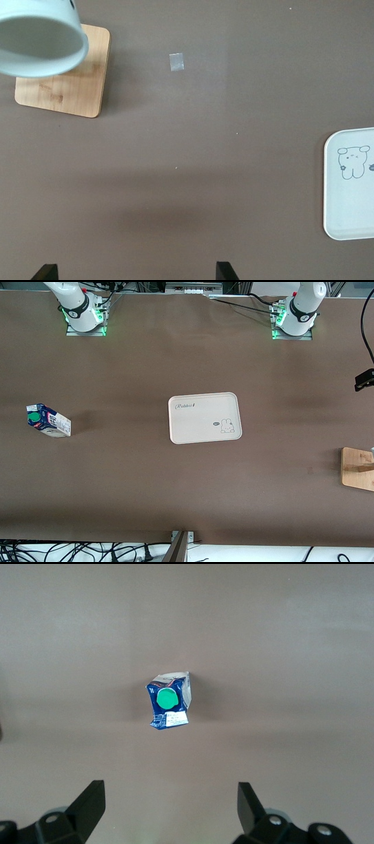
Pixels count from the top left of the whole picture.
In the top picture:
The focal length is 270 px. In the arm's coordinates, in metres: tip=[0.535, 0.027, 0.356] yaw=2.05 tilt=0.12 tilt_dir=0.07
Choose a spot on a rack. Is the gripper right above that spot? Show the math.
Rack: at (64, 91)
Going straight down, the gripper lands at: (159, 163)
Offset right in the image ≈ -0.172 m
Offset up in the image ≈ 0.139 m
Image right, in the arm's axes = (cos(yaw), sin(yaw)) = (cos(2.05), sin(2.05)) = (-0.461, 0.887)
Image up, in the arm's axes = (-sin(yaw), cos(yaw)) = (-0.887, -0.461)
Move = offset right × image right + offset up × image up = -0.172 × (-0.461, 0.887) + 0.139 × (-0.887, -0.461) = (-0.044, -0.217) m
Target = tip + move = (0.535, 0.027) + (-0.044, -0.217) = (0.491, -0.190) m
Length of the move = √((-0.044)² + (-0.217)²) = 0.221 m
Lined up (within 0.02 m)? 0.221 ≥ 0.02, so no
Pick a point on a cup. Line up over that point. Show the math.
Cup: at (30, 38)
Going straight down, the gripper lands at: (159, 163)
Offset right in the image ≈ -0.111 m
Offset up in the image ≈ 0.167 m
Image right, in the arm's axes = (cos(yaw), sin(yaw)) = (cos(2.05), sin(2.05)) = (-0.461, 0.887)
Image up, in the arm's axes = (-sin(yaw), cos(yaw)) = (-0.887, -0.461)
Move = offset right × image right + offset up × image up = -0.111 × (-0.461, 0.887) + 0.167 × (-0.887, -0.461) = (-0.097, -0.175) m
Target = tip + move = (0.535, 0.027) + (-0.097, -0.175) = (0.438, -0.148) m
Length of the move = √((-0.097)² + (-0.175)²) = 0.200 m
Lined up before moving (within 0.02 m)? 0.200 ≥ 0.02, so no
